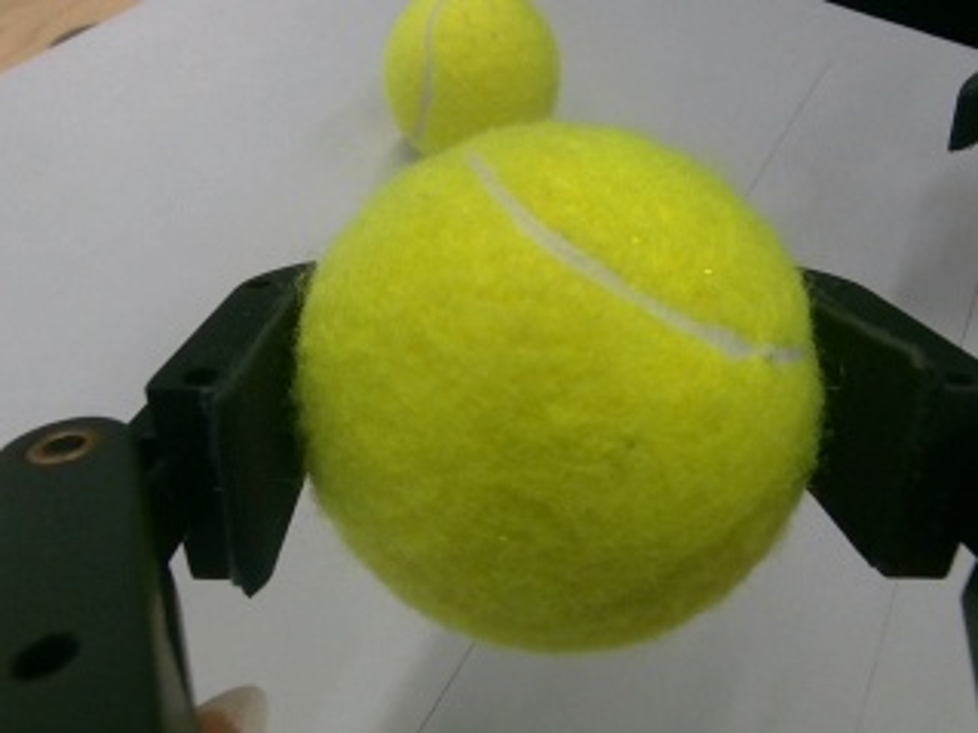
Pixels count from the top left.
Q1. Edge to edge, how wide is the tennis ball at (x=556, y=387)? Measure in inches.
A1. 2.5

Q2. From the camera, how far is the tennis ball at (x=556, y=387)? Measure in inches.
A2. 2.8

